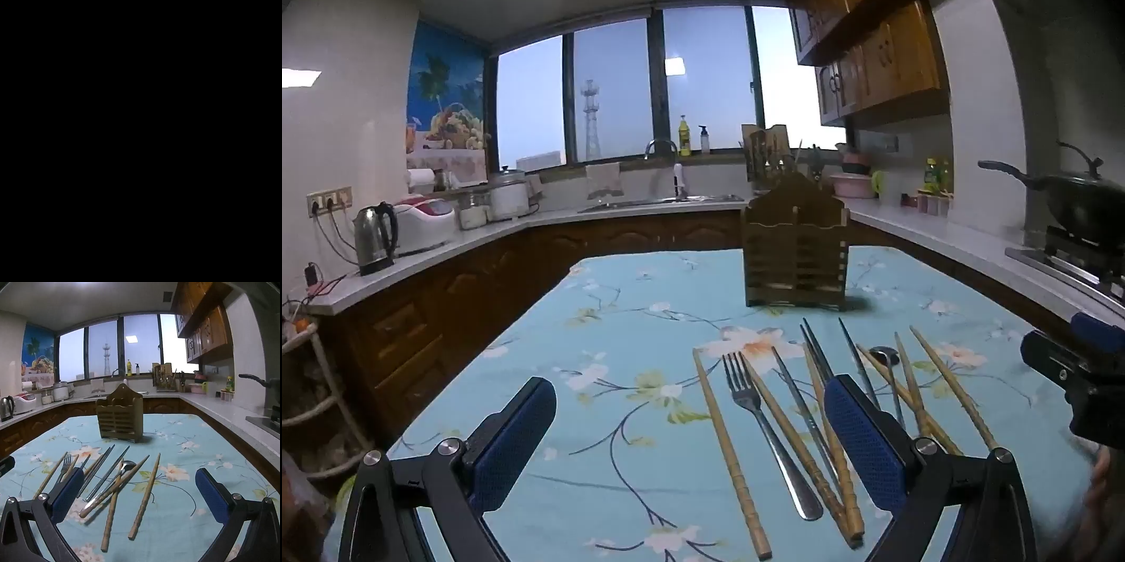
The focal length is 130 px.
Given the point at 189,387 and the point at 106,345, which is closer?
the point at 189,387

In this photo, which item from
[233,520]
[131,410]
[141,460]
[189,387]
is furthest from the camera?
[189,387]

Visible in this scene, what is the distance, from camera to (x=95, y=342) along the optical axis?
1978 mm

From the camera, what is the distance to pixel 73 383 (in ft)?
6.593

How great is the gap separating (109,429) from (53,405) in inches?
52.07

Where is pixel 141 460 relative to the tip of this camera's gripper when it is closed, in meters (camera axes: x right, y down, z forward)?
(0.003, 0.049, 0.189)

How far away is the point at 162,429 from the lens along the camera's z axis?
0.519 m

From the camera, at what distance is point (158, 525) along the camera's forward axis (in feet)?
0.460

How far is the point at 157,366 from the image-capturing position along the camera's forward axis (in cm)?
167.4

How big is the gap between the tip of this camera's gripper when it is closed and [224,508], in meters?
0.089

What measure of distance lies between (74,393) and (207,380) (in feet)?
7.066

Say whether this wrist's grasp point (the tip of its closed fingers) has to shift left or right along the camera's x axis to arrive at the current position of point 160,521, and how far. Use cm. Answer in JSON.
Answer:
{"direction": "right", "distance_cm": 2.9}

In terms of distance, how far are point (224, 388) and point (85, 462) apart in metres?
1.549

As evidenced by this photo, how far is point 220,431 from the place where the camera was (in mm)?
475

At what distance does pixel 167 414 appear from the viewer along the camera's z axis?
0.742 metres

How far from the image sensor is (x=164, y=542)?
11.2cm

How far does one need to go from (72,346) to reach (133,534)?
9.121 ft

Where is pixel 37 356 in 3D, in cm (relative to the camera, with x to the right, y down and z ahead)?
(-171.5, -114.8, 153.4)

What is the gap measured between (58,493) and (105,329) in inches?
101.06

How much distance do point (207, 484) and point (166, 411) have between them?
4.605 ft

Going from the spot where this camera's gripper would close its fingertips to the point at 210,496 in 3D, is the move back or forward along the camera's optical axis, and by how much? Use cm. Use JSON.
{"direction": "back", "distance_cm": 5.4}

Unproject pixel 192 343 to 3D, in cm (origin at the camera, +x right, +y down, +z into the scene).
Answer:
(69.4, -105.8, 143.3)

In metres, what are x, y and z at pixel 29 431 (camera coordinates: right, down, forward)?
(-1.055, 0.068, 0.940)

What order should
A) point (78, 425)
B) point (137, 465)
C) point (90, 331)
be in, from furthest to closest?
point (90, 331), point (78, 425), point (137, 465)

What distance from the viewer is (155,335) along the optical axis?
1.876 meters

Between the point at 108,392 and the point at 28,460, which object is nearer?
the point at 28,460

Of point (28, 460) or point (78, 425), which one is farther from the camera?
point (78, 425)
